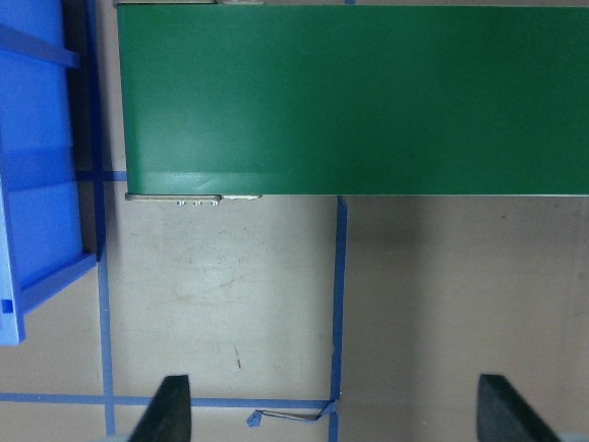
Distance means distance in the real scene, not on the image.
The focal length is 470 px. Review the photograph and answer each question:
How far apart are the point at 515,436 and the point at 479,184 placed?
304 mm

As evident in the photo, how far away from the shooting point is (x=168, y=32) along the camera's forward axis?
0.377 metres

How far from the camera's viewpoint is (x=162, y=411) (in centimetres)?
12.3

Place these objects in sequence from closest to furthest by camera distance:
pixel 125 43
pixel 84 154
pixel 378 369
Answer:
pixel 125 43 → pixel 84 154 → pixel 378 369

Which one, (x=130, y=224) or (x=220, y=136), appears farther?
(x=130, y=224)

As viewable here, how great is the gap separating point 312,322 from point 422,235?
144 mm

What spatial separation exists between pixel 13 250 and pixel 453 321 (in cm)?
40.6

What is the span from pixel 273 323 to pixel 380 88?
0.852ft

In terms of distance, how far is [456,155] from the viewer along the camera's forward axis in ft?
1.283

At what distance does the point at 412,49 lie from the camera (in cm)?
37.7

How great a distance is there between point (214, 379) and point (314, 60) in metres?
0.340

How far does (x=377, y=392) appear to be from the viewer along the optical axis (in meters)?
0.506

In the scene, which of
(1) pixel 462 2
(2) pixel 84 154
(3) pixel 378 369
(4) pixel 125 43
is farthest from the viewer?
(3) pixel 378 369

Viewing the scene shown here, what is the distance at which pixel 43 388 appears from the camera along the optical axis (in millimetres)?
513

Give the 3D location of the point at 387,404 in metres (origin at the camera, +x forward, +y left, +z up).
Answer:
(0.508, -0.100, -0.198)

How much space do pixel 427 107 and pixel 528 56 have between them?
0.295ft

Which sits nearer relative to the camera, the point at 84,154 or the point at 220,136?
the point at 220,136

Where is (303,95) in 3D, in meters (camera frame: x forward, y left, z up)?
(0.385, -0.008, 0.103)

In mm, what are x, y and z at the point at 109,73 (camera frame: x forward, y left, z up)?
(449, 176, 140)

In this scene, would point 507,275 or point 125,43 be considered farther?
point 507,275

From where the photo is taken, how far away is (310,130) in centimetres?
39.0

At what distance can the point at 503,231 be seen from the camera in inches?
18.48

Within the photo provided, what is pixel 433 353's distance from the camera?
0.496 m
